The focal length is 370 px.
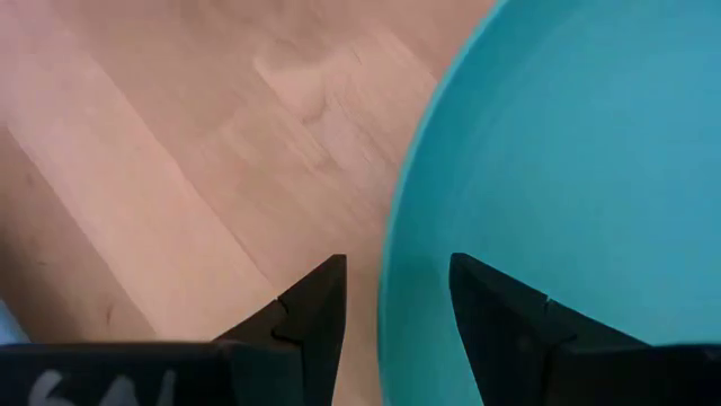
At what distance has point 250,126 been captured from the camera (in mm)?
138

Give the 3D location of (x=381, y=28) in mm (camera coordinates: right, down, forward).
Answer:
(7, -65, 134)

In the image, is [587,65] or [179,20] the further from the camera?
[179,20]

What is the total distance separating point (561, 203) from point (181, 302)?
0.14 meters

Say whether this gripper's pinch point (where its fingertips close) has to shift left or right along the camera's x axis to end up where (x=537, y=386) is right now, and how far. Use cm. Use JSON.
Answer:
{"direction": "right", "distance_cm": 2.0}

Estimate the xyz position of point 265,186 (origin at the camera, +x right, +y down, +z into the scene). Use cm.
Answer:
(-3.6, -0.7, 13.5)

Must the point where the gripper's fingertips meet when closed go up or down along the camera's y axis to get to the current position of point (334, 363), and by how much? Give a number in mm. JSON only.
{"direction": "down", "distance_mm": 18}

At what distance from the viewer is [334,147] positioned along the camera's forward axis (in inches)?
5.23

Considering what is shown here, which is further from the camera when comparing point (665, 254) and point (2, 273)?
point (2, 273)

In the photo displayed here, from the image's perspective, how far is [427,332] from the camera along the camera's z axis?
0.404 ft

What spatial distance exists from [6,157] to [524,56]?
8.16 inches

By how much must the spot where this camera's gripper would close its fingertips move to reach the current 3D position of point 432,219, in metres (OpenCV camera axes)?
(0.014, -0.014, 0.017)

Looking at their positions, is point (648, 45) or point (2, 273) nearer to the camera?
point (648, 45)

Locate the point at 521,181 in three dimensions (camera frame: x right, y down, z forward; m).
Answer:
(0.055, -0.008, 0.126)

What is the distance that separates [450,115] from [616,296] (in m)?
0.08

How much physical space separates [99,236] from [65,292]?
0.085ft

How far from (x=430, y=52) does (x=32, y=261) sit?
176 mm

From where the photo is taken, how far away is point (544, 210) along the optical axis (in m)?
0.12

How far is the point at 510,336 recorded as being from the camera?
0.233 feet

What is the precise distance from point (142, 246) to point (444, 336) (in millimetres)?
117

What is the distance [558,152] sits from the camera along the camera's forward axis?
0.410 ft

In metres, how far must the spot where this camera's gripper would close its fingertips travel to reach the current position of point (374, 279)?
0.02

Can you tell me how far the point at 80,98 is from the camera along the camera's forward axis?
0.15 m

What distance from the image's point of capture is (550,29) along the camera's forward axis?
0.12m

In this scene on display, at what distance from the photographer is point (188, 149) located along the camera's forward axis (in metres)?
0.14
